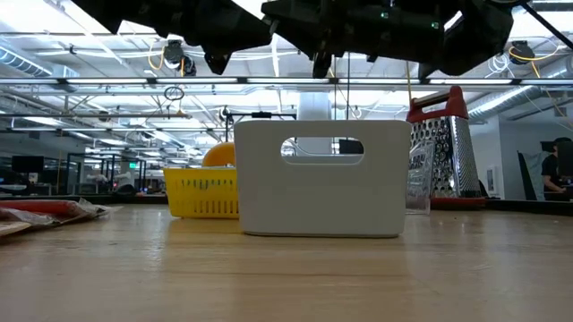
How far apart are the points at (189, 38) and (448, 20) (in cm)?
31.7
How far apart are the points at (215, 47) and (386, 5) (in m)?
0.206
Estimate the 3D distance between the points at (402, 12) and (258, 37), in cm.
16.6
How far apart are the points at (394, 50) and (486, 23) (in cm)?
9.5
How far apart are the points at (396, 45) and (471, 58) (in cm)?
8.7
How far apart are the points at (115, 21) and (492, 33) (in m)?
0.447
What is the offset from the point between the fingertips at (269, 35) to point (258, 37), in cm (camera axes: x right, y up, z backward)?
-1.3, 0.1, -0.8
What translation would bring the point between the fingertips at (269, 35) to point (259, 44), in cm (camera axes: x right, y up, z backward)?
-1.2, -0.7, -0.9
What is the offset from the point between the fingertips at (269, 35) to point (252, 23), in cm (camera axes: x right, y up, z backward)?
-1.8, 0.7, 1.3
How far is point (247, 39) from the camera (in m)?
0.354
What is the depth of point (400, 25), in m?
0.325
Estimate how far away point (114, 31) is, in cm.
37.8
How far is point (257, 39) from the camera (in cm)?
35.1
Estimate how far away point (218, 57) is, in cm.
37.9
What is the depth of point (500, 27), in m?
0.319
